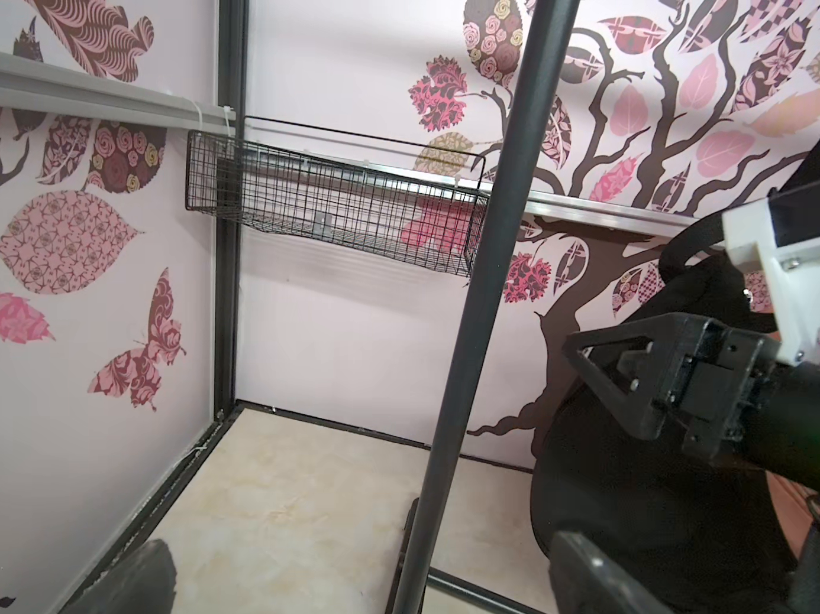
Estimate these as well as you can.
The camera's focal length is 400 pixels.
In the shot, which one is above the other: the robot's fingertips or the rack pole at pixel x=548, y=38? the rack pole at pixel x=548, y=38
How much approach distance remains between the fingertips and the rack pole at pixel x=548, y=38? 18.7 cm
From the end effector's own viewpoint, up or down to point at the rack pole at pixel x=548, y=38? up
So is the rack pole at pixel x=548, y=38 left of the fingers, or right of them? right
